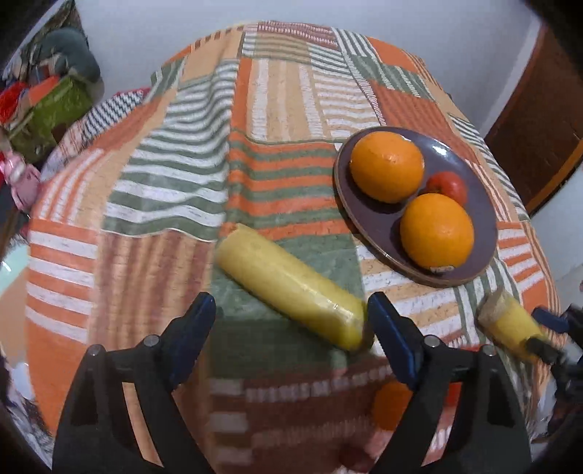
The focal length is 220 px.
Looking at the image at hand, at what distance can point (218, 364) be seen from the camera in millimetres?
115

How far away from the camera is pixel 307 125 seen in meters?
0.241

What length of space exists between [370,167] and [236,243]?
0.114 m

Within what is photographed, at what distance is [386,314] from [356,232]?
92mm

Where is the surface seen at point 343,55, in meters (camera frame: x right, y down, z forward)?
(0.104, -0.364, 0.338)

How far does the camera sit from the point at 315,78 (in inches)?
11.35

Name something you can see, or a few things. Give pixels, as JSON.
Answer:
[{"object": "purple plate", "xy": [485, 204]}, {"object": "wooden door", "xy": [539, 120]}]

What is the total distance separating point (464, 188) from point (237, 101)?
260mm

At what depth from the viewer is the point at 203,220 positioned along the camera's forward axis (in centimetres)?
16.8

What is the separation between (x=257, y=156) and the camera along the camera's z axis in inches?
8.26

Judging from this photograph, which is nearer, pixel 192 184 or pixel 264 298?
pixel 264 298

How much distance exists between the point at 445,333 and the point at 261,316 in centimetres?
14.0

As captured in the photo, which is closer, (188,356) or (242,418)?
(188,356)

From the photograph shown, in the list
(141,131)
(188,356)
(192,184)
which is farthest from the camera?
(141,131)

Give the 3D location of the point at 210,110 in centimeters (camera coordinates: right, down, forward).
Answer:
(-10.0, -15.5, 23.3)

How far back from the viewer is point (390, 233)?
0.563 ft

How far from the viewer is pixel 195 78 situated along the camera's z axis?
0.273 m

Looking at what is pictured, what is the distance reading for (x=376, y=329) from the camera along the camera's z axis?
0.324 feet
